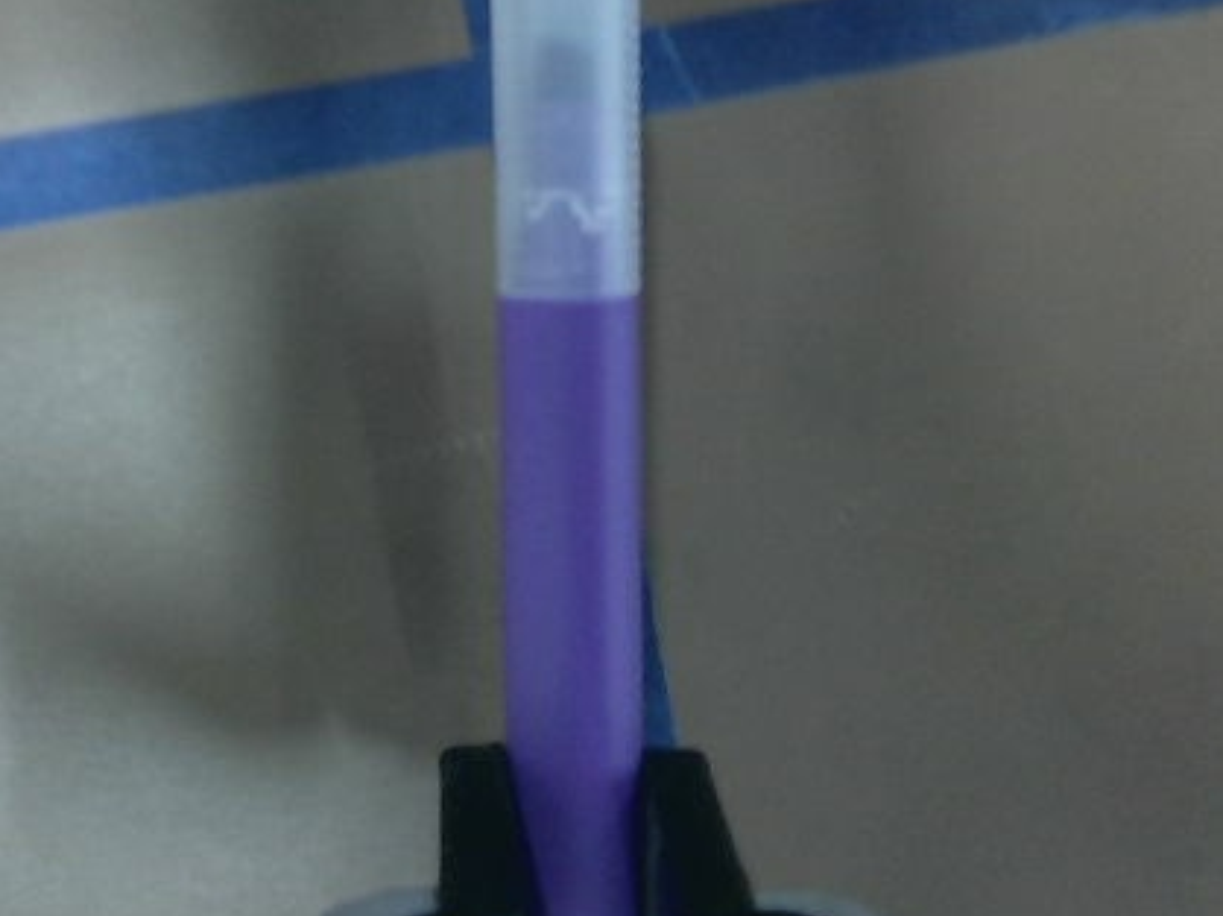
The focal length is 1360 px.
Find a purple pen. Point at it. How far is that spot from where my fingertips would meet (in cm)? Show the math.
Where the fingertips would meet: pixel (572, 834), depth: about 16.0 cm
Purple pen: pixel (566, 95), depth: about 14.2 cm
Ahead = object depth - fingertip depth = 14.2 - 16.0 = -1.8 cm
Right of the fingertips: about -0.2 cm
Down from the fingertips: about -8.4 cm
Total distance = sqrt(ahead^2 + right^2 + down^2) = sqrt((-1.8)^2 + (-0.2)^2 + (-8.4)^2) = 8.6 cm
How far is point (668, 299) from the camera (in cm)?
18.8
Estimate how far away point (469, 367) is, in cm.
18.7
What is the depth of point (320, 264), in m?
0.18
